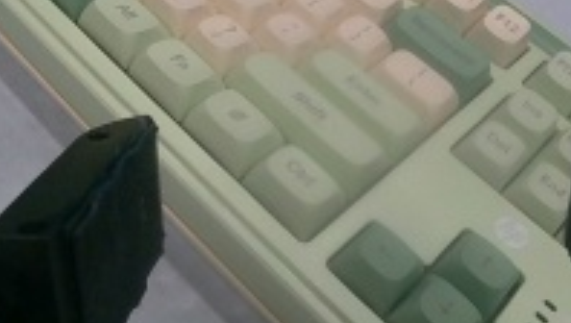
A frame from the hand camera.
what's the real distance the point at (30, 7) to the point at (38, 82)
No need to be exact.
0.02 m.
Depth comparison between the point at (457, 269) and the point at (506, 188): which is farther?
The point at (506, 188).
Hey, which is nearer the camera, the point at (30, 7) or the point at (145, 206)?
The point at (145, 206).
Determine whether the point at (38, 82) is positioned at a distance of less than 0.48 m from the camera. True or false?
True.
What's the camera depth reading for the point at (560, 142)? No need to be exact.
0.19 m.
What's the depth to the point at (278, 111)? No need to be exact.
0.17 m.
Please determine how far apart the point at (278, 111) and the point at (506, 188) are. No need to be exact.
0.07 m.
